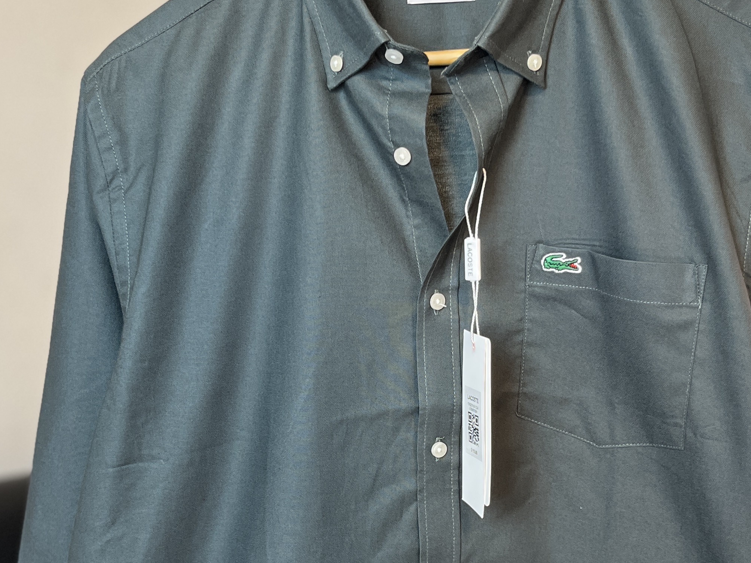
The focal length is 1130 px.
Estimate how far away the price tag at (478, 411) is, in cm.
73.2
